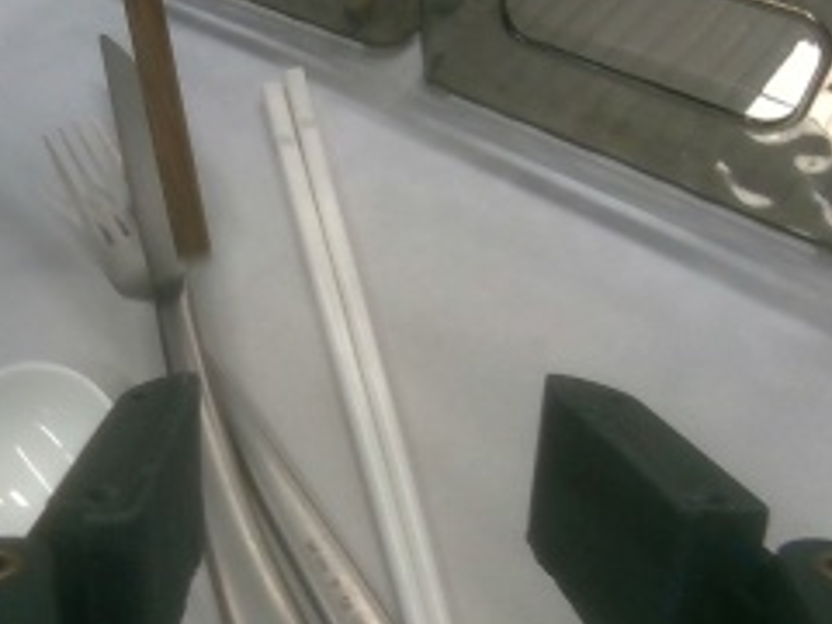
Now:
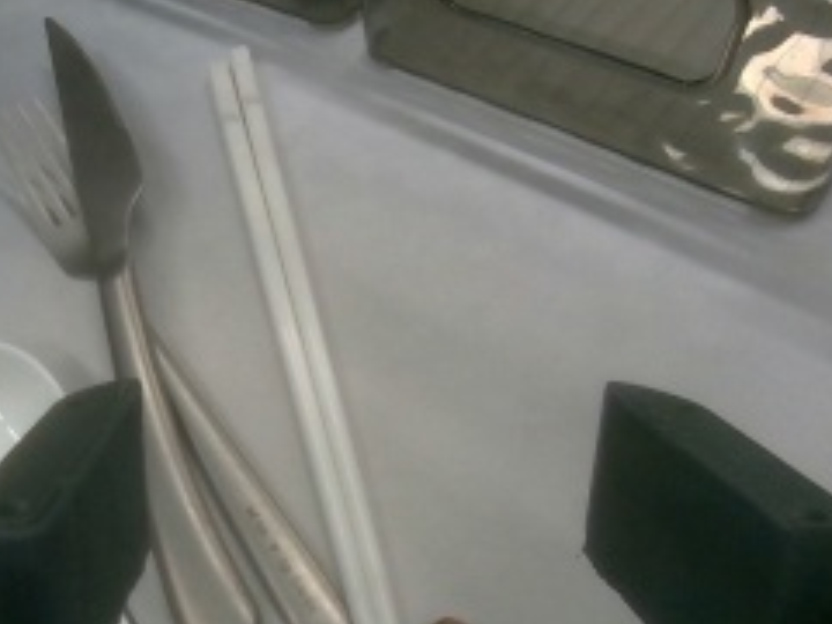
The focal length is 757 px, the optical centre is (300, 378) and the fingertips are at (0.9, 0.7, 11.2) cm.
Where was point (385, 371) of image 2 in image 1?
[445, 404]
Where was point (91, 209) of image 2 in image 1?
[146, 229]
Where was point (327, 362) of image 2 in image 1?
[386, 392]
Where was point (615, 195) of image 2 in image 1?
[678, 231]
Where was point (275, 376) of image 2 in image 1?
[334, 406]
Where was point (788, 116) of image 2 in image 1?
out of view
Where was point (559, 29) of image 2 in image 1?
[624, 61]
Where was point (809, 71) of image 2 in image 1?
out of view
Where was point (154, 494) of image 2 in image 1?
[213, 521]
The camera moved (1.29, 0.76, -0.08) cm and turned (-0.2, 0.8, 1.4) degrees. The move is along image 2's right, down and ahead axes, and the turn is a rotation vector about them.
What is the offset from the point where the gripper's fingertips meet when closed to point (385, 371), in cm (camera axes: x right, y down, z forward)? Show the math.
In image 1: (445, 404)
Lens distortion: small
With the camera's turn undone = (445, 404) rotated by (0.2, -0.8, -1.4) degrees = (435, 398)
Disparity in x = 435 - 385 = 50 px
Pixels from centre = 435 - 300 = 135 px
Depth = (focal length * move right - pixels from centre * move ahead) / disparity = (757 * 1.29 - 135 * (-0.08)) / 50 = (976.53 - (-10.8)) / 50 = 987.33 / 50 = 19.7 cm
Right of the camera = (x - centre x) * depth / focal length = (385 - 300) * 19.7 / 757 = 2.2 cm
Down from the camera = (y - centre y) * depth / focal length = (371 - 378) * 19.7 / 757 = -0.2 cm
From the fingertips = (right, down, depth) - fingertips = (2.2, -0.2, 19.7) - (0.9, 0.7, 11.2) = (1.3, -0.9, 8.5) cm
Between the fingers? no
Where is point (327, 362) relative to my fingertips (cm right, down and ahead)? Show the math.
In image 1: (386, 392)
Lens distortion: small
With the camera's turn undone = (386, 392) rotated by (0.2, -0.8, -1.4) degrees = (376, 387)
Disparity in x = 376 - 327 = 49 px
Pixels from centre = 376 - 300 = 76 px
Depth = (focal length * move right - pixels from centre * move ahead) / disparity = (757 * 1.29 - 76 * (-0.08)) / 49 = (976.53 - (-6.08)) / 49 = 982.61 / 49 = 20.1 cm
Right of the camera = (x - centre x) * depth / focal length = (327 - 300) * 20.1 / 757 = 0.7 cm
Down from the camera = (y - centre y) * depth / focal length = (362 - 378) * 20.1 / 757 = -0.4 cm
From the fingertips = (right, down, depth) - fingertips = (0.7, -0.4, 20.1) - (0.9, 0.7, 11.2) = (-0.2, -1.1, 8.9) cm
Between the fingers? no
